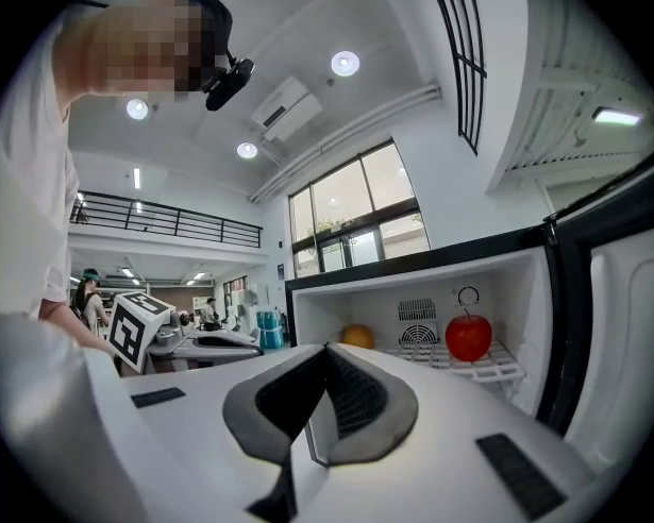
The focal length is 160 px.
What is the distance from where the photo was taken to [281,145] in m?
3.81

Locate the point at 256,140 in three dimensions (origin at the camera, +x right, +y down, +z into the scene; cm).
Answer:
(-187.1, -323.3, 351.3)

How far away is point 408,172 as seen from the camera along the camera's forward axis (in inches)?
106.19

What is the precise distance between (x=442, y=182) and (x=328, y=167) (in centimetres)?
289.8

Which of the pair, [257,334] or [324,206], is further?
[324,206]

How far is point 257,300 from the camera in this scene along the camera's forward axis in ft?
15.27

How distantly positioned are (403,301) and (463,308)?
138mm

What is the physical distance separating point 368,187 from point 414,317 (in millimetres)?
3681

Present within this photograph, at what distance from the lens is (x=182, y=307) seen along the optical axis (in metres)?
4.58

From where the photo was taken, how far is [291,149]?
3.98 metres

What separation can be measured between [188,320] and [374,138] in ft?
14.73

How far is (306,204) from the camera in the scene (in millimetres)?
4532

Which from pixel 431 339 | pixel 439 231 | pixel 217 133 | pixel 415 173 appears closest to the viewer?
pixel 431 339

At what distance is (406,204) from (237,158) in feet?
15.43

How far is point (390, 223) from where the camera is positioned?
314.6 cm

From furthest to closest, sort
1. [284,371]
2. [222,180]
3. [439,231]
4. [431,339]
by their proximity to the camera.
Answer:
[222,180] > [439,231] > [431,339] > [284,371]

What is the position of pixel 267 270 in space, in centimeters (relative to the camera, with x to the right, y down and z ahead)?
(-186.3, 28.0, 484.2)

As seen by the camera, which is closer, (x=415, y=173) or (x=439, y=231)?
(x=439, y=231)

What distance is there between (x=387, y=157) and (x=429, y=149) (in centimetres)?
100.5

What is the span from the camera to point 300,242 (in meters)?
4.50

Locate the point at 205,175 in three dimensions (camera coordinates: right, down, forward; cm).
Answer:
(-340.0, -241.9, 357.9)

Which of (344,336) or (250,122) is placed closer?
(344,336)

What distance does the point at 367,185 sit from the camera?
3.46 meters
